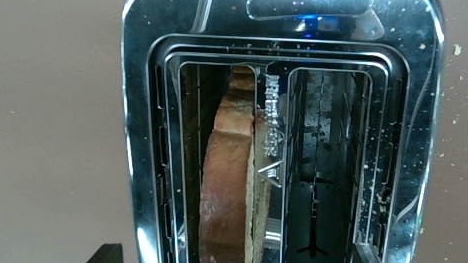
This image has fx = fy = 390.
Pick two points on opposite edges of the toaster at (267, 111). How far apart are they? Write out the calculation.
True size: about 14.7 cm
Edge pixels: (125, 111), (437, 111)
Size in the image = 437 - 125 = 312 px
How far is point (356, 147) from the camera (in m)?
0.19
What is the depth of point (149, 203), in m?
0.20
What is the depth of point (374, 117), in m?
0.18
